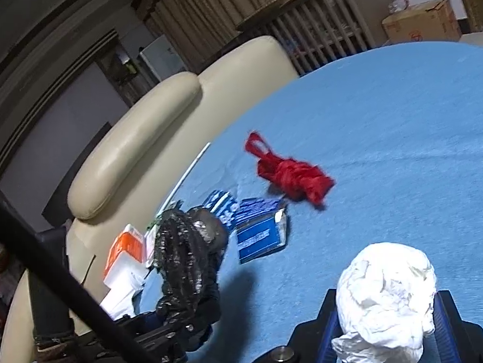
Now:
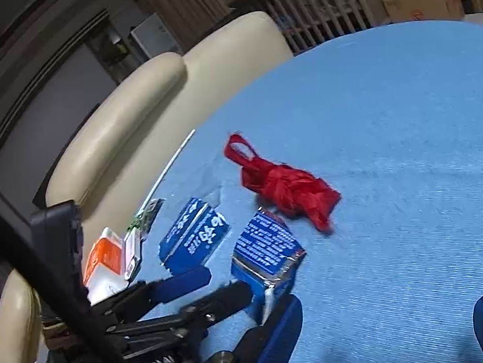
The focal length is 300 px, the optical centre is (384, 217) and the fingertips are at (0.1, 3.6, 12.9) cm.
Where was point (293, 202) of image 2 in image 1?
[296, 185]
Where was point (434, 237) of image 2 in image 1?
[405, 201]
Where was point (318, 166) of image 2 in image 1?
[319, 161]
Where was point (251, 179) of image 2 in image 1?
[265, 170]
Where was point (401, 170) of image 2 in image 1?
[383, 158]
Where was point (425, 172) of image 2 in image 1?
[402, 158]
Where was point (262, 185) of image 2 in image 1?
[274, 173]
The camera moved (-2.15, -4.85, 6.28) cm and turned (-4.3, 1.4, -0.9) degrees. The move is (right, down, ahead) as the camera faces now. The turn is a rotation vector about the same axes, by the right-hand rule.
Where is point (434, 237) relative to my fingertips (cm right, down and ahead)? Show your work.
In image 1: (405, 201)
Lens distortion: small
With the camera's turn undone = (405, 201) rotated by (4.3, -1.4, 0.9) degrees = (398, 179)
Disparity in y = 179 - 237 = -58 px
Pixels from centre = 179 - 217 = -38 px
Depth = (focal length * move down - pixels from centre * move ahead) / disparity = (300 * (-4.85) - (-38) * 6.28) / (-58) = (-1455 - (-238.64)) / (-58) = -1216.36 / (-58) = 21.0 cm
Right of the camera = (x - centre x) * depth / focal length = (434 - 384) * 21.0 / 300 = 3.5 cm
Down from the camera = (y - centre y) * depth / focal length = (237 - 217) * 21.0 / 300 = 1.4 cm
Offset = (right, down, depth) - fingertips = (3.5, 1.4, 21.0) - (0.1, 3.6, 12.9) = (3.4, -2.2, 8.1) cm
Between the fingers? no
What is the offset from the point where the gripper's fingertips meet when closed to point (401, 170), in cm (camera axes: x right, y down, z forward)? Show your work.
In image 1: (383, 158)
Lens distortion: small
With the camera's turn undone = (383, 158) rotated by (4.3, -1.4, 0.9) degrees = (377, 134)
Disparity in y = 134 - 170 = -36 px
Pixels from centre = 134 - 217 = -83 px
Depth = (focal length * move down - pixels from centre * move ahead) / disparity = (300 * (-4.85) - (-83) * 6.28) / (-36) = (-1455 - (-521.24)) / (-36) = -933.76 / (-36) = 25.9 cm
Right of the camera = (x - centre x) * depth / focal length = (401 - 384) * 25.9 / 300 = 1.5 cm
Down from the camera = (y - centre y) * depth / focal length = (170 - 217) * 25.9 / 300 = -4.1 cm
Offset = (right, down, depth) - fingertips = (1.5, -4.1, 25.9) - (0.1, 3.6, 12.9) = (1.4, -7.7, 13.0) cm
Between the fingers? no
